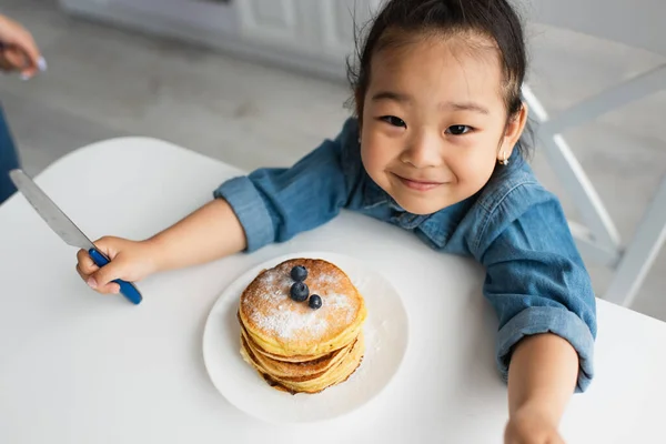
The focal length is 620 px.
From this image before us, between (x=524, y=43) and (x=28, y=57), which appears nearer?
(x=524, y=43)

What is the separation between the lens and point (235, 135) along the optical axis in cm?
227

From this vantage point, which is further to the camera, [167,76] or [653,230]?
[167,76]

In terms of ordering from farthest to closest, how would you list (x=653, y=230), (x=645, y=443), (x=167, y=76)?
(x=167, y=76) > (x=653, y=230) > (x=645, y=443)

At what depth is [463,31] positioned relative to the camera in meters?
0.71

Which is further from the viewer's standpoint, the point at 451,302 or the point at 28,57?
the point at 28,57

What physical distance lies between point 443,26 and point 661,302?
1.33 metres

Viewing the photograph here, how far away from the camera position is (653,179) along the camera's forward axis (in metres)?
1.96

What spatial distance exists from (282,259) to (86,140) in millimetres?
1739

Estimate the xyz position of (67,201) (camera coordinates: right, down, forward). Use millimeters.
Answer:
(-401, -31, 940)

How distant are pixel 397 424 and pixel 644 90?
66cm

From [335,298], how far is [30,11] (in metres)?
2.80

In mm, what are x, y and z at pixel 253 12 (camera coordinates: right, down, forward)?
(-296, -780, 2326)

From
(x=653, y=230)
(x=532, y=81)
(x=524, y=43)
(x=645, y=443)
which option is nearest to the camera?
(x=645, y=443)

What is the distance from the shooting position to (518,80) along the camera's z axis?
2.54ft

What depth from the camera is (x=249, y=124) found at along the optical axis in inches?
90.6

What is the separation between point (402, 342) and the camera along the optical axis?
727 mm

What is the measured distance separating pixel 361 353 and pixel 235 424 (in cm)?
16

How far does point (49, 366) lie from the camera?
75 cm

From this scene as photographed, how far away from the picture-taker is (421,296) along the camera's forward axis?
0.80 metres

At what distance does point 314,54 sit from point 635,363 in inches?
72.8

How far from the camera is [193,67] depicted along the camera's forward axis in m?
2.53

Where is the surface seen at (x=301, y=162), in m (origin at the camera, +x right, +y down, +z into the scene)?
(-0.05, -0.09, 0.93)
